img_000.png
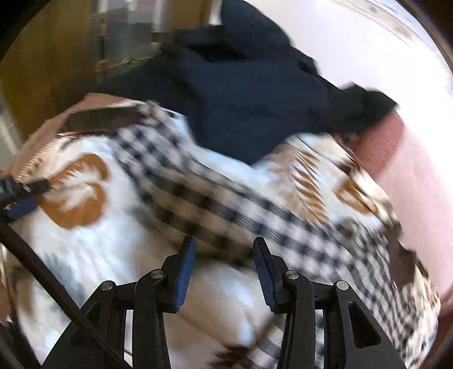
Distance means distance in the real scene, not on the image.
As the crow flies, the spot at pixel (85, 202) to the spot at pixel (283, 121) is 28.5 centimeters.
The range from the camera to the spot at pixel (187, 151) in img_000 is 24.1 centimeters.
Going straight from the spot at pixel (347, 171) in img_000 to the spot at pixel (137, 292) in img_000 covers 37.5 centimeters.
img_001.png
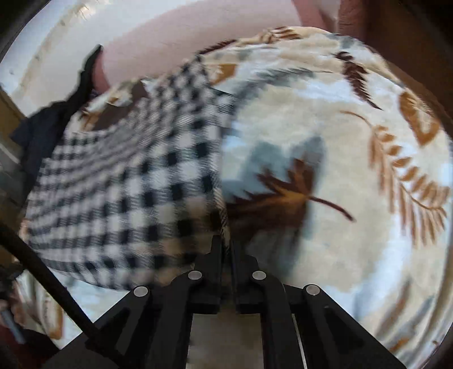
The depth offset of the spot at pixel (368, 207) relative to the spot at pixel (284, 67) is -11.4 centimeters.
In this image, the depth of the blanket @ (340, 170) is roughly 13.5 centimeters.
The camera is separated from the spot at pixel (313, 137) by 15.4 centimeters.
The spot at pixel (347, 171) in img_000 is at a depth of 28.8 centimeters.
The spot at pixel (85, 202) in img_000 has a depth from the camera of 16.3 centimeters.
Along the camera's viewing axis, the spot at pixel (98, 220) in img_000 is 15.9 centimeters out.
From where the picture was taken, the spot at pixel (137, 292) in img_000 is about 6.2 centimeters away.
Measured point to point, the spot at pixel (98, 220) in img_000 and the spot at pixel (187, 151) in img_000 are 15.1 centimeters apart.
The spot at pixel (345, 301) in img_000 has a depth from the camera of 5.1 centimeters.
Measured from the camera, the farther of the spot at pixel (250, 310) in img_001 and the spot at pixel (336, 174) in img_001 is the spot at pixel (336, 174) in img_001.
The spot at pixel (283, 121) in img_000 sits 22.7 centimeters from the camera.
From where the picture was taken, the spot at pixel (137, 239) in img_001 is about 13.6 centimeters away.
